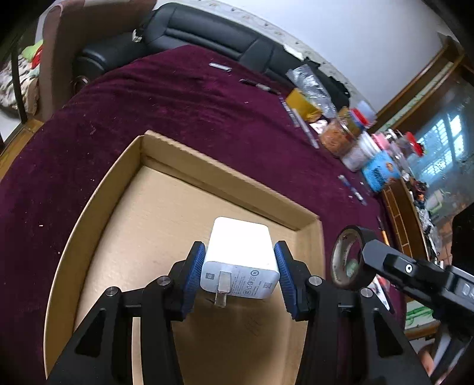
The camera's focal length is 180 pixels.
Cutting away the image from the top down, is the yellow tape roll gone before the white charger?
yes
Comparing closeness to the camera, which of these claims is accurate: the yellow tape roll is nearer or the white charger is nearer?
the white charger is nearer
